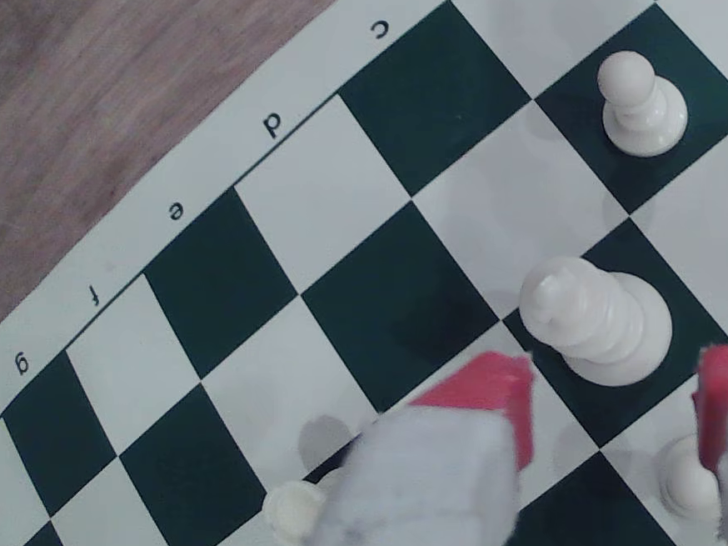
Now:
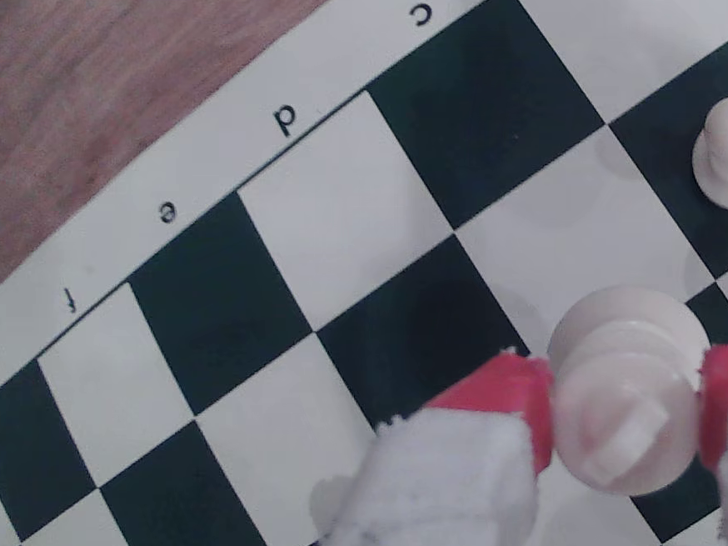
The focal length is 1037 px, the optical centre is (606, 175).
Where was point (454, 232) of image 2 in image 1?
[411, 199]
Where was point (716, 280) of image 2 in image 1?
[630, 215]
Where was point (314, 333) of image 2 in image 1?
[299, 295]
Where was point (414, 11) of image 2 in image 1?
[374, 27]
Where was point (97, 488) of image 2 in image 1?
[117, 456]
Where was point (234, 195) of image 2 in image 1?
[231, 190]
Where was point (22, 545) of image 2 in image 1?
[51, 520]
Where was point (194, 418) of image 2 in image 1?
[200, 381]
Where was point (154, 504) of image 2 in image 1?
[166, 463]
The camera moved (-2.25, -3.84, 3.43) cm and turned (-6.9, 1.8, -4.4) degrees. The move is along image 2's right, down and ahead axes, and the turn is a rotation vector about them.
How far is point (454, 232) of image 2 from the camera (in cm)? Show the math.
Same point in image 1: (411, 199)
Lens distortion: small
Corrected for the turn = (411, 199) rotated by (6.9, -1.8, 4.4) degrees = (379, 57)
Parallax in y = 57 - 232 = -175 px
Pixels from centre = 57 - 175 = -118 px
Depth = (focal length · move down - pixels from centre · move ahead) / parallax = (1037 · (-3.84) - (-118) · 3.43) / (-175) = (-3982.08 - (-404.74)) / (-175) = -3577.34 / (-175) = 20.4 cm
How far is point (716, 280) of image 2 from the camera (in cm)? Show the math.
Same point in image 1: (630, 215)
Lens distortion: small
Corrected for the turn = (630, 215) rotated by (6.9, -1.8, 4.4) degrees = (599, 91)
Parallax in y = 91 - 280 = -189 px
Pixels from centre = 91 - 175 = -84 px
Depth = (focal length · move down - pixels from centre · move ahead) / parallax = (1037 · (-3.84) - (-84) · 3.43) / (-189) = (-3982.08 - (-288.12)) / (-189) = -3693.96 / (-189) = 19.5 cm
